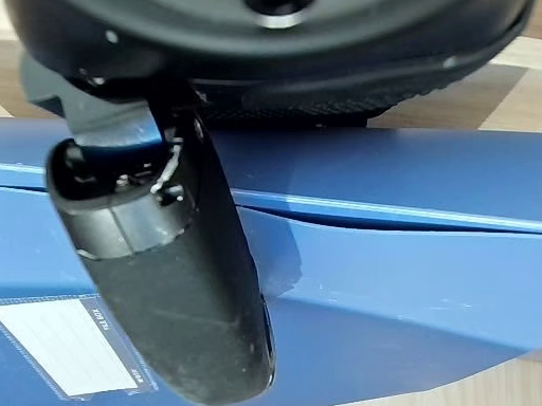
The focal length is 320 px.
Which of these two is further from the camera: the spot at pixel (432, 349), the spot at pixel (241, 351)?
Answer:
The spot at pixel (432, 349)
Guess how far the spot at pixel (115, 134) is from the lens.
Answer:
6 cm
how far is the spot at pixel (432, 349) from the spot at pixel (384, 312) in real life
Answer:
4 cm
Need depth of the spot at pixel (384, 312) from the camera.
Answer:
12 cm
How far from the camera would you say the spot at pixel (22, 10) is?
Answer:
5 cm
